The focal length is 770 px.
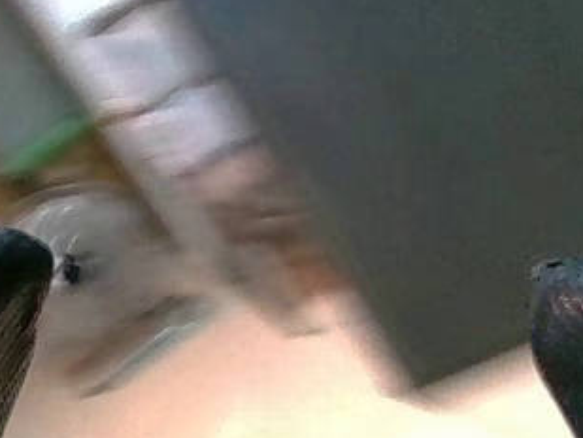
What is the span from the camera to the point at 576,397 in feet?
0.309

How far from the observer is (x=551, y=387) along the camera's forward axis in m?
0.100

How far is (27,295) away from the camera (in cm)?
9.2

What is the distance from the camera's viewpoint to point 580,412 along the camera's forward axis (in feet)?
0.307

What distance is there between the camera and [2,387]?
0.089 metres

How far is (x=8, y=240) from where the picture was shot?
8.9cm

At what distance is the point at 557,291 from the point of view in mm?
97

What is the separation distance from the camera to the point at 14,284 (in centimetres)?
8.7
